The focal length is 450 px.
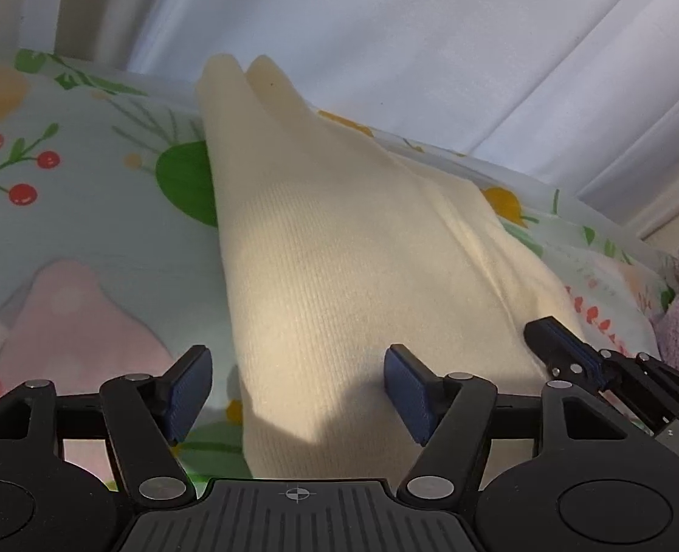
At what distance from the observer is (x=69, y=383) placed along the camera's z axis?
0.14 meters

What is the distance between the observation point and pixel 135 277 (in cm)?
17.6

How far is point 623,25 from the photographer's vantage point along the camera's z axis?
0.31 m

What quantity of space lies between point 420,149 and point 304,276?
28.0 centimetres

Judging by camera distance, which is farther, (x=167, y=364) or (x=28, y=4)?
(x=28, y=4)

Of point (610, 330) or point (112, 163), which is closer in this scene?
point (112, 163)

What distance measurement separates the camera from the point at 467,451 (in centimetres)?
7.5

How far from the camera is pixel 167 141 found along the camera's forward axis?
0.22m

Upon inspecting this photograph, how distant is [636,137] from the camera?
43.0 centimetres

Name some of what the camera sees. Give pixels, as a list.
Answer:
- cream knit garment (355, 259)

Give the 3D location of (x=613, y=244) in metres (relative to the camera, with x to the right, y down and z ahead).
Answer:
(0.334, -0.032, 0.480)

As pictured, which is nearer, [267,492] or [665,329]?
[267,492]

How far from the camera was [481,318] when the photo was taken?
0.20m

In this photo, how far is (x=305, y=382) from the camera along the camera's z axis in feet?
0.46

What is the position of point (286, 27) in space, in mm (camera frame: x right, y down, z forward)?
(-35, -177, 288)

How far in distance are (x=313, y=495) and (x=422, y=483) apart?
0.02 meters

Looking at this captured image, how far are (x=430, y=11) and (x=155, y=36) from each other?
20.2 cm

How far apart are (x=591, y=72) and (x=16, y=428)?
0.48 metres
